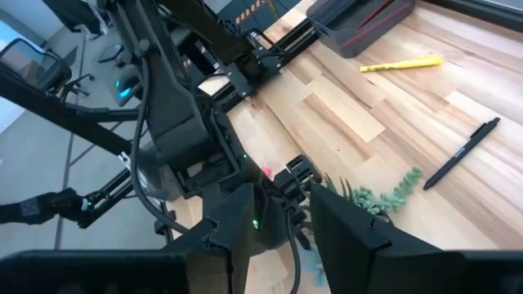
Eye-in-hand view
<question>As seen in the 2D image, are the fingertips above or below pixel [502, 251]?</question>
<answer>above</answer>
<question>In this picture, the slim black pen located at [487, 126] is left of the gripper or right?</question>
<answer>right</answer>
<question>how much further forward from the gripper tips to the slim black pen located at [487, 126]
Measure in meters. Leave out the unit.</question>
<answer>0.270</answer>
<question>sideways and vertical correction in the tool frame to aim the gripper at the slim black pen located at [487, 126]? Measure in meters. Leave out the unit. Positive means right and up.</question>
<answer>[0.317, -0.047]</answer>
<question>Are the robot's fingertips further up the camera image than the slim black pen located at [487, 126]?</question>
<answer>no</answer>
